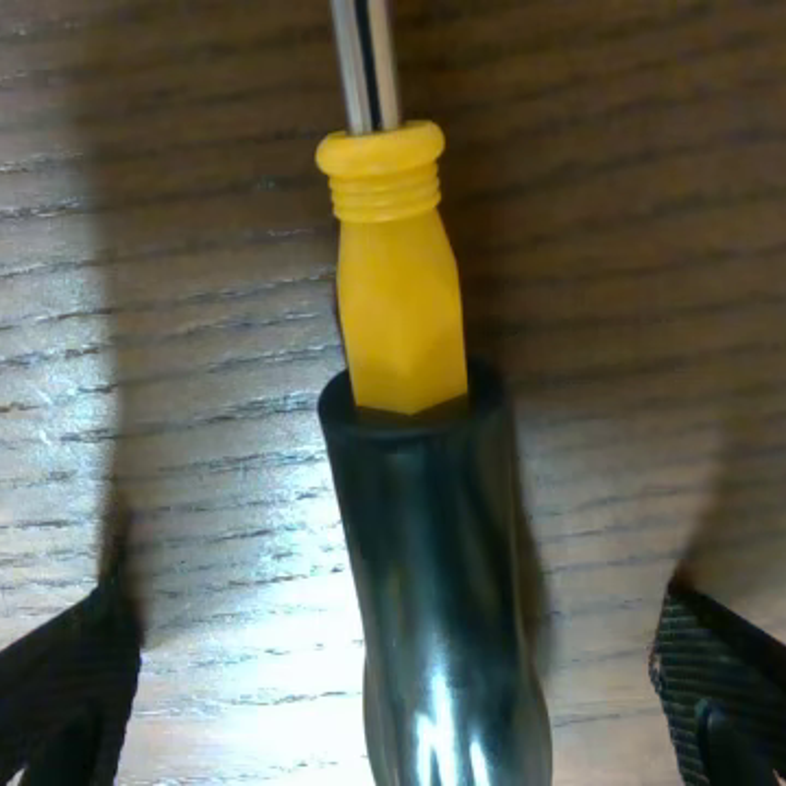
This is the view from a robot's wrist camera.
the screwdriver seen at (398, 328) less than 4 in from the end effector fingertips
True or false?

True

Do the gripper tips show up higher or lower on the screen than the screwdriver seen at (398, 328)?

Lower

